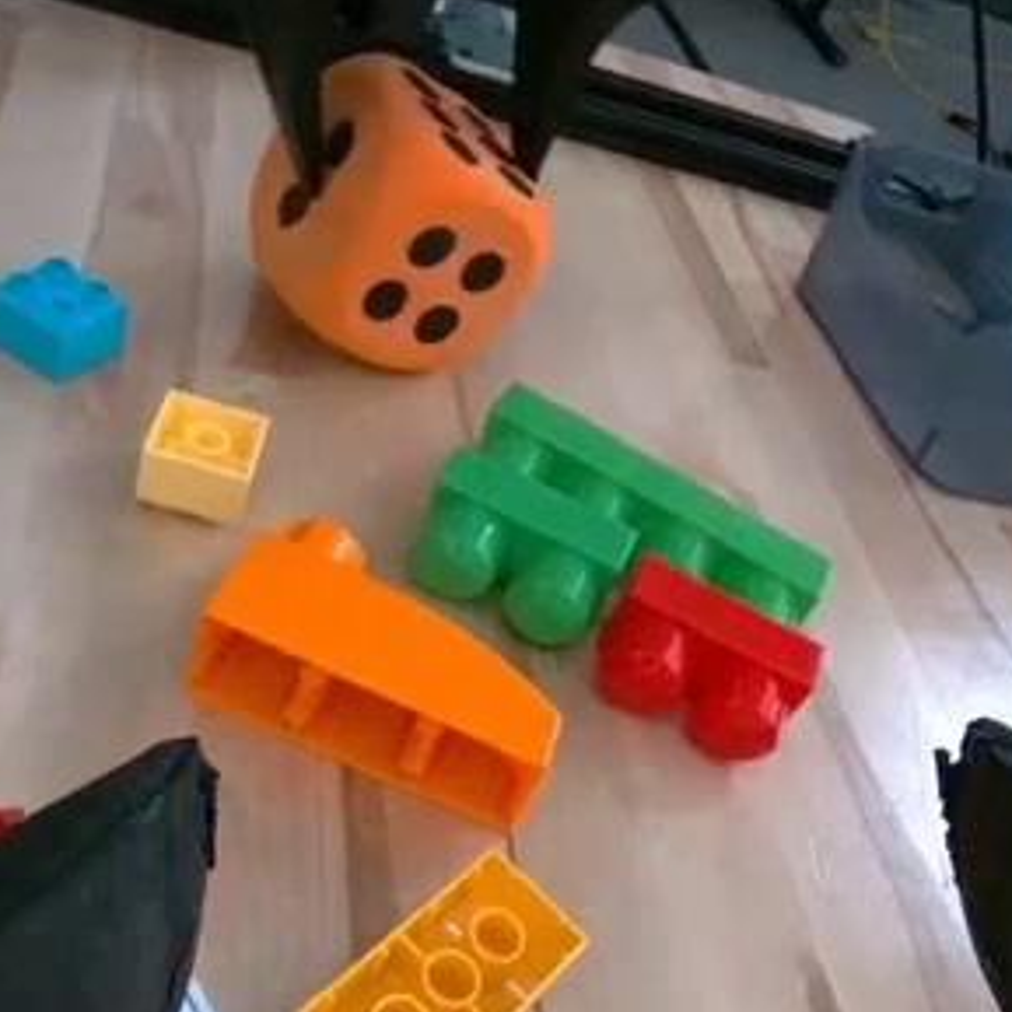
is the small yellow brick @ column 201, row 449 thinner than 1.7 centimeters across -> nope
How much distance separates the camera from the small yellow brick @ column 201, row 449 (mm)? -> ~336 millimeters
